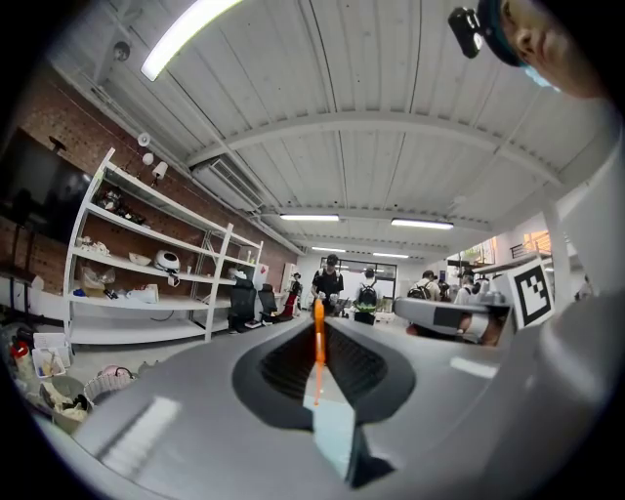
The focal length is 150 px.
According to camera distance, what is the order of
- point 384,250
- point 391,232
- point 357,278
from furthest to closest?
point 357,278 → point 384,250 → point 391,232

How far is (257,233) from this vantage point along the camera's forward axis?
3990 mm

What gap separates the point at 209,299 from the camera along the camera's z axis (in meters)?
2.02

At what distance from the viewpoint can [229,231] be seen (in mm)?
2286

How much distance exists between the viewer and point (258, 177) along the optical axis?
2.36 metres

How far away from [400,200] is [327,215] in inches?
53.52

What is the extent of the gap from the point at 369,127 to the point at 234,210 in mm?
2953

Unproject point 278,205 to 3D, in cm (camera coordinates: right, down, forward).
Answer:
(-82.6, -100.3, 324.0)

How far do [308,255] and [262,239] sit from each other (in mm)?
2213

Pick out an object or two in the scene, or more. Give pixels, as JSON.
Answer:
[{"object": "orange stick", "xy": [318, 341]}]

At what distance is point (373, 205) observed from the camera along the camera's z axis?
268.5 centimetres

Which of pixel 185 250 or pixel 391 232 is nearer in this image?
pixel 185 250

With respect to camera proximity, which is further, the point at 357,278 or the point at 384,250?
the point at 357,278

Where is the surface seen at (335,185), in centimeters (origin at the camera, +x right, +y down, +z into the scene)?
(34.0, -106.9, 231.7)

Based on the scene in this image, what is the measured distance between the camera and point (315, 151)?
67.37 inches

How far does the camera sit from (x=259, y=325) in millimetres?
2073

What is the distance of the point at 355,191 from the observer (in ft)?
7.85

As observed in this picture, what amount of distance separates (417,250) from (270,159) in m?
4.74
